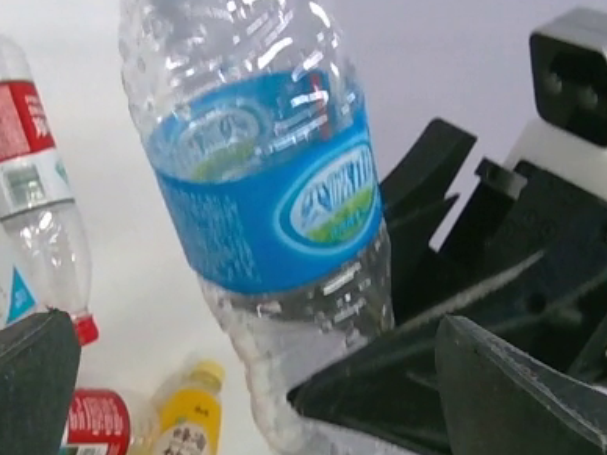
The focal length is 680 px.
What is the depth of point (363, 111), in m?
0.193
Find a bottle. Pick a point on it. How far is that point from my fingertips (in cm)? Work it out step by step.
Where the fingertips would meet: pixel (253, 325), depth ≈ 14.9 cm
Bottle: pixel (266, 164), depth ≈ 18.2 cm
Forward = object depth − fingertip depth = 18.2 − 14.9 = 3.3 cm
Right of the fingertips ≈ 0.2 cm
Down from the fingertips ≈ -3.9 cm
Straight-line distance = √(forward² + right² + down²) = √(3.3² + 0.2² + (-3.9)²) = 5.1 cm
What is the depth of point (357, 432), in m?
0.221
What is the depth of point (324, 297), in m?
0.206
